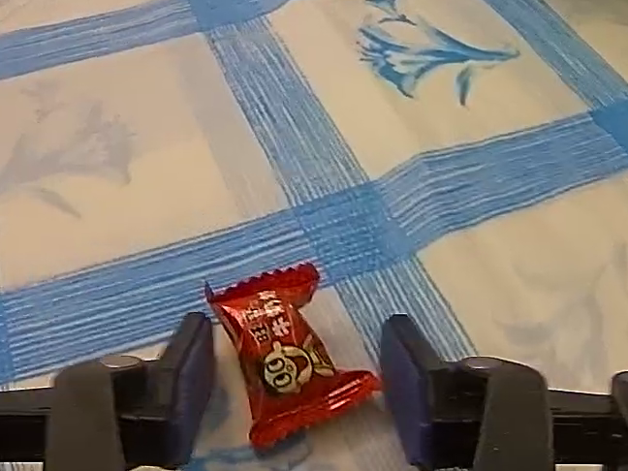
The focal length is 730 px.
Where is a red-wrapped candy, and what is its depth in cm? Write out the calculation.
Position in the image: (296, 386)
Opposite edges: (272, 271), (318, 422)
Size in the image = sqrt((318 - 272)^2 + (422 - 271)^2) = 158 px
Actual size ≈ 3.6 cm
Distance from the camera = focal length * actual size / size in the image = 730 * 3.6 / 158 = 16.6 cm
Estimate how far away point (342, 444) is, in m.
0.15
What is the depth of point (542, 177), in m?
0.21
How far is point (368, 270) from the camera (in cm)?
18.7
